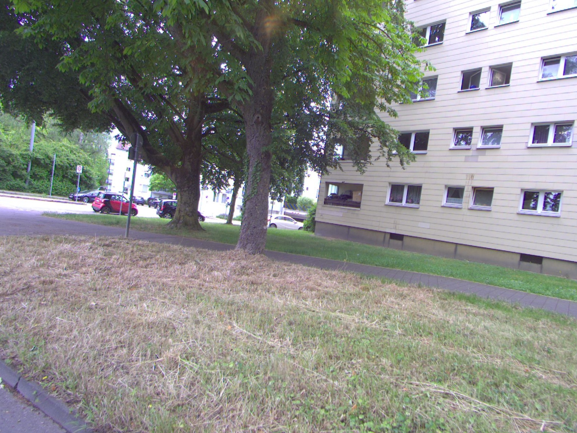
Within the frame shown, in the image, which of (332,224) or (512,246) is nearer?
(512,246)

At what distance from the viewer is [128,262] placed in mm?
6305

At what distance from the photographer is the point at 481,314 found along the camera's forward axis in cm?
533

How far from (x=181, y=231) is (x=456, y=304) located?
440 inches

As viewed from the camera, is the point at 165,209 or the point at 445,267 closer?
the point at 445,267

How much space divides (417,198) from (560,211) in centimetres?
629

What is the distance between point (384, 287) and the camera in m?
6.52

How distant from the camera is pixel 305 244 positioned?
15.6 m

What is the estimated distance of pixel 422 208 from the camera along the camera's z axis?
17254mm

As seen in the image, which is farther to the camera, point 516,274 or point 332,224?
point 332,224

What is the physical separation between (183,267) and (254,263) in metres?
1.39

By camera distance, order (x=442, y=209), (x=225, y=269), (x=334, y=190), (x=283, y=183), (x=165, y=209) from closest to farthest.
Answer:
(x=225, y=269) → (x=442, y=209) → (x=283, y=183) → (x=334, y=190) → (x=165, y=209)

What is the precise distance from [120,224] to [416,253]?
13.1 m

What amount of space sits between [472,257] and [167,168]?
1377 centimetres

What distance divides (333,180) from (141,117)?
35.7ft

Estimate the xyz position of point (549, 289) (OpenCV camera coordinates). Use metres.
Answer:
(6.84, 1.83, 8.87)

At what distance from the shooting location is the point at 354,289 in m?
5.84

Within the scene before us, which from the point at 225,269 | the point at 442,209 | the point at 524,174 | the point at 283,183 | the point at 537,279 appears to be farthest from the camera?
the point at 283,183

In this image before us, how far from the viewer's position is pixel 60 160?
3960 centimetres

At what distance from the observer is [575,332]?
4789 millimetres

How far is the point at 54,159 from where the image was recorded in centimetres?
3926

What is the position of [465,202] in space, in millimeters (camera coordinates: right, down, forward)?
(8079, -608, 15756)

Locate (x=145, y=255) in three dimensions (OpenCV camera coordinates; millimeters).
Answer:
(-2874, 755, 7340)
